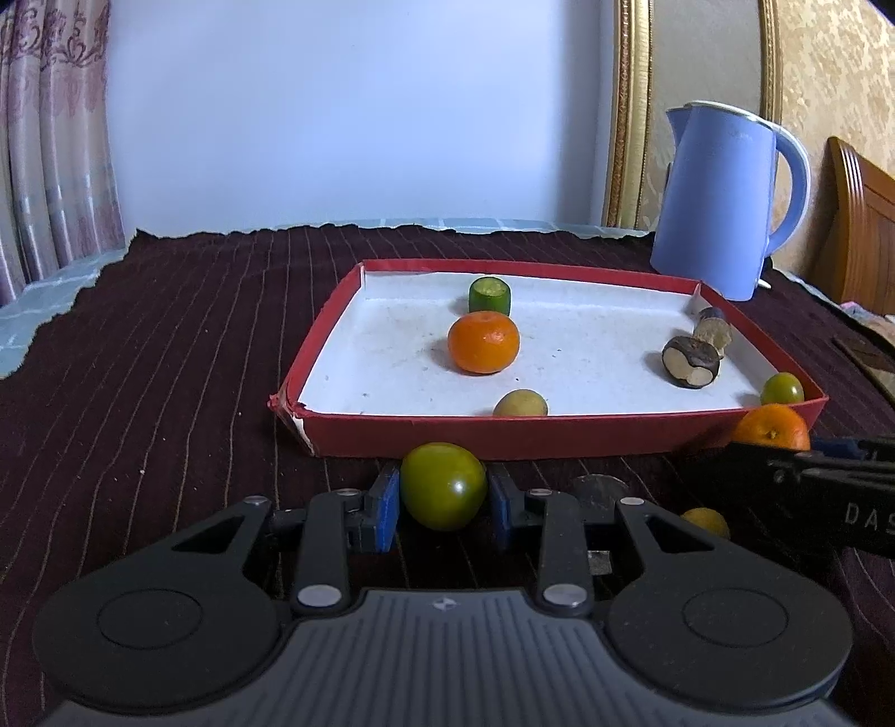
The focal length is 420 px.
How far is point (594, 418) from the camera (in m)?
0.18
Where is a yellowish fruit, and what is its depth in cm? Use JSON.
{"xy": [523, 402], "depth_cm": 19.4}
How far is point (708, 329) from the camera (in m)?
0.27
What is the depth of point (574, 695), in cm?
3.9
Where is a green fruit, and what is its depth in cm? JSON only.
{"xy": [442, 480], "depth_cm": 13.6}
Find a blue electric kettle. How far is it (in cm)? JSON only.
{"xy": [713, 231], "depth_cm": 38.9}
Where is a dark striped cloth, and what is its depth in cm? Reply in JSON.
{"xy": [138, 423], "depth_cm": 20.4}
